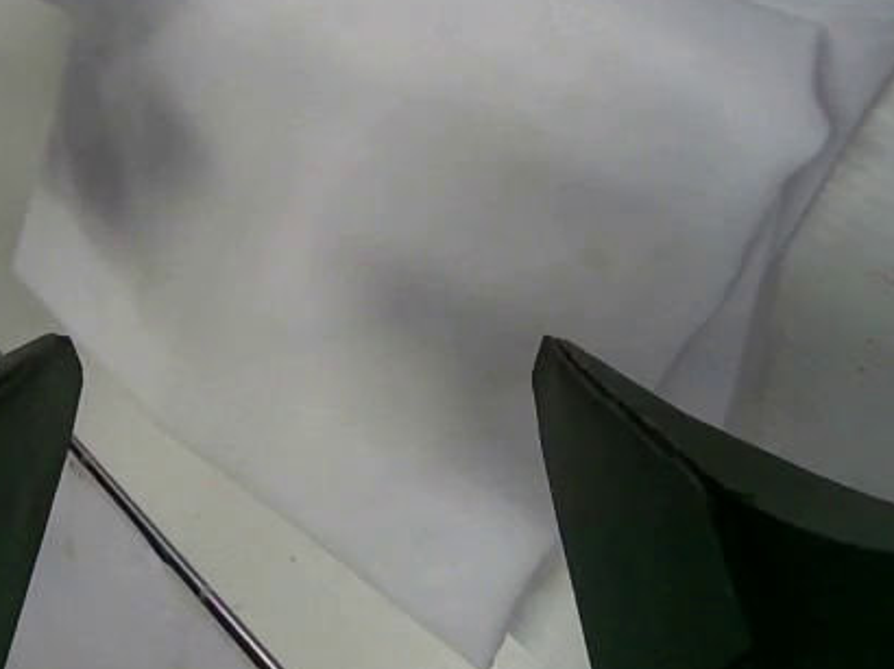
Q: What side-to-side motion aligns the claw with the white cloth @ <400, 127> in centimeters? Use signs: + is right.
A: 2.2
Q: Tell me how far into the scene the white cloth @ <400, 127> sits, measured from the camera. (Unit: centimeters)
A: 23.7
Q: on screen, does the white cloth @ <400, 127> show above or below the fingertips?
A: above
